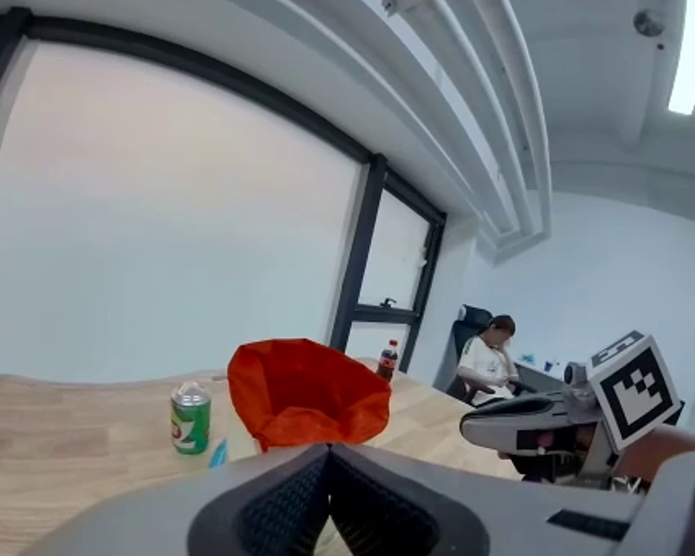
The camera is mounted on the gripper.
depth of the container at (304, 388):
32 cm
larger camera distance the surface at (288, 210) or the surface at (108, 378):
the surface at (288, 210)
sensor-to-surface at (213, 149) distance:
83 cm
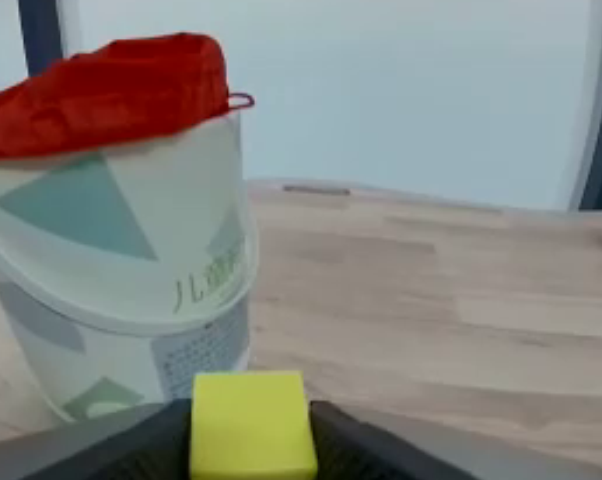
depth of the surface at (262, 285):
37 cm
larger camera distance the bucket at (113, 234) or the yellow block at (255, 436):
the bucket
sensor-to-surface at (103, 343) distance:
16 cm
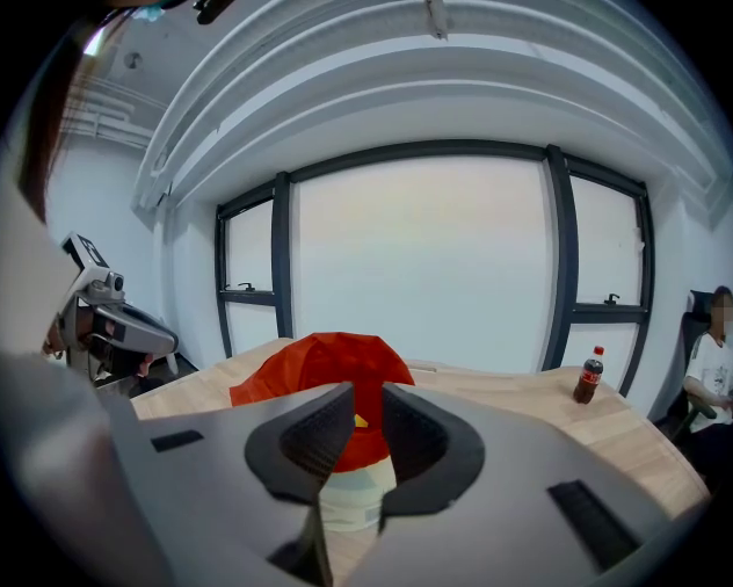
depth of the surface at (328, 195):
103 cm
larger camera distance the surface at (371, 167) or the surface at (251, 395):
the surface at (371, 167)
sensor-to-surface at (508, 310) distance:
75 cm
